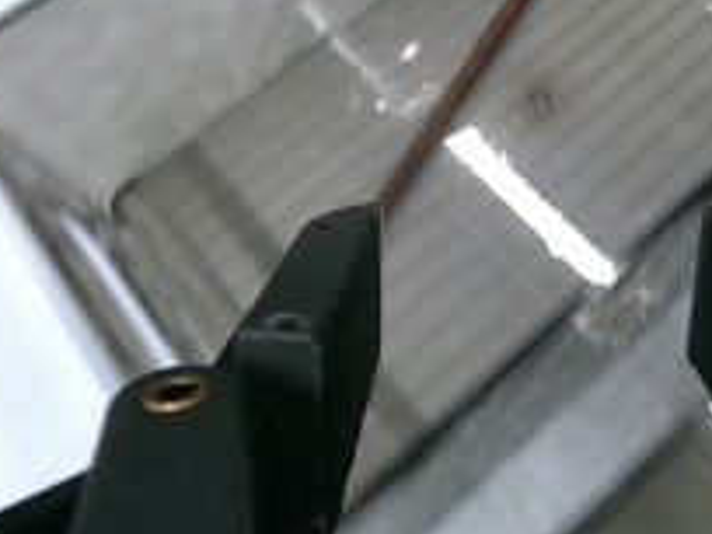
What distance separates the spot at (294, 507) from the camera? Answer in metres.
0.076
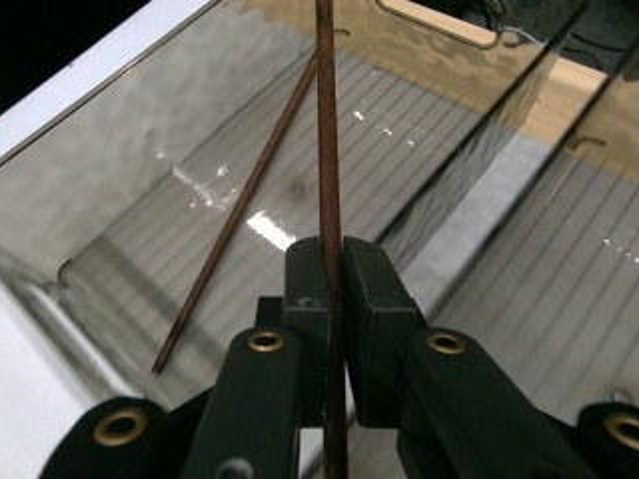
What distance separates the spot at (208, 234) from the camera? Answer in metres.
0.242
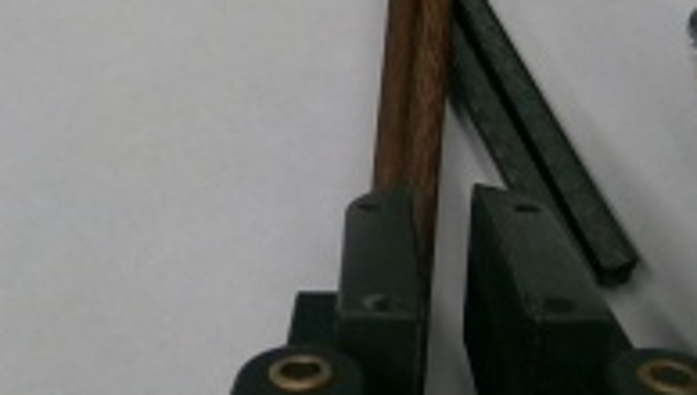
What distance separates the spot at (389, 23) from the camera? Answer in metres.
0.142
